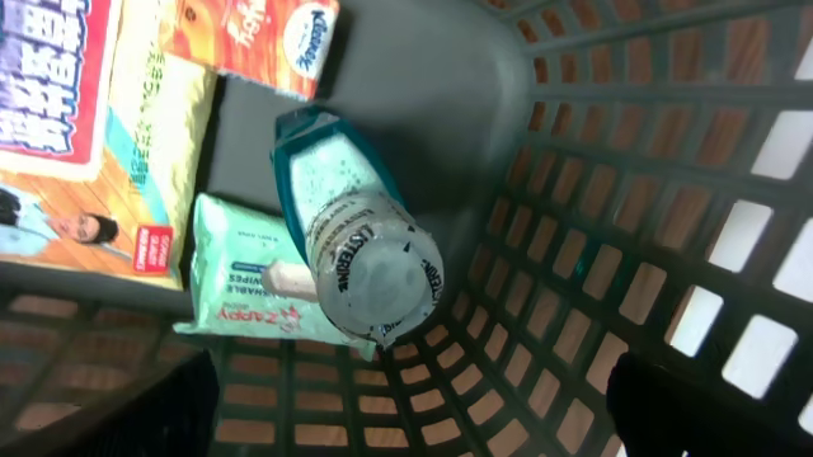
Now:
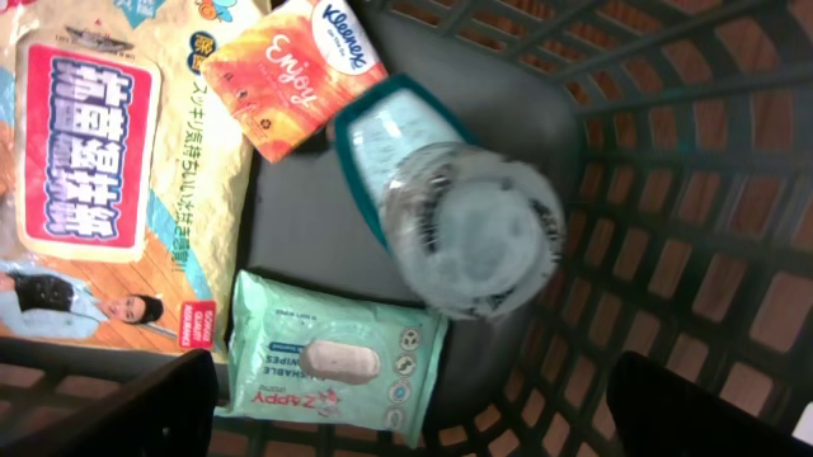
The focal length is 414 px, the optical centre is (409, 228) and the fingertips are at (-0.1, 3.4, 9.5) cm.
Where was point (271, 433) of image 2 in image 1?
[235, 348]
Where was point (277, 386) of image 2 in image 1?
[240, 303]
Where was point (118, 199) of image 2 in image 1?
[74, 114]
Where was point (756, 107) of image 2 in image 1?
[674, 45]
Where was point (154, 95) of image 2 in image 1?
[115, 8]
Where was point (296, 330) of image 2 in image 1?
[258, 251]
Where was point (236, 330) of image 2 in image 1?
[198, 251]
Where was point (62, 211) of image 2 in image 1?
[11, 119]
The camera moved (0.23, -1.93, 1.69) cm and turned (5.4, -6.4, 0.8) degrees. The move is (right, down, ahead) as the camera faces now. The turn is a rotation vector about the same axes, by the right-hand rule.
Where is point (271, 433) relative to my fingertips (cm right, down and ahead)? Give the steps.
Match in image 1: (235, 348)
Lens distortion: small
Corrected for the turn = (235, 348) rotated by (-5.4, 6.4, -0.8) degrees = (285, 388)
Parallax in y = 388 - 433 = -45 px
Pixels from centre = 388 - 228 = 160 px
Depth = (focal length * move down - pixels from centre * move ahead) / parallax = (414 * (-1.93) - 160 * 1.69) / (-45) = (-799.02 - 270.4) / (-45) = -1069.42 / (-45) = 23.8 cm
Right of the camera ~ -8.1 cm
Down from the camera ~ 11.9 cm
Offset = (right, down, depth) - fingertips = (-8.1, 11.9, 23.8) - (-0.1, 3.4, 9.5) = (-8.0, 8.5, 14.3) cm
If I closed now, would that point be between the fingertips? no
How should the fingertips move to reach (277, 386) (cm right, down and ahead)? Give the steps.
Match in image 1: (240, 303)
Lens distortion: small
Corrected for the turn = (240, 303) rotated by (-5.4, 6.4, -0.8) degrees = (290, 342)
Parallax in y = 342 - 386 = -44 px
Pixels from centre = 342 - 228 = 114 px
Depth = (focal length * move down - pixels from centre * move ahead) / parallax = (414 * (-1.93) - 114 * 1.69) / (-44) = (-799.02 - 192.66) / (-44) = -991.68 / (-44) = 22.5 cm
Right of the camera = (x - centre x) * depth / focal length = (277 - 409) * 22.5 / 414 = -7.2 cm
Down from the camera = (y - centre y) * depth / focal length = (386 - 228) * 22.5 / 414 = 8.6 cm
Offset = (right, down, depth) - fingertips = (-7.2, 8.6, 22.5) - (-0.1, 3.4, 9.5) = (-7.1, 5.2, 13.0) cm
If I closed now, would that point be between the fingertips? no
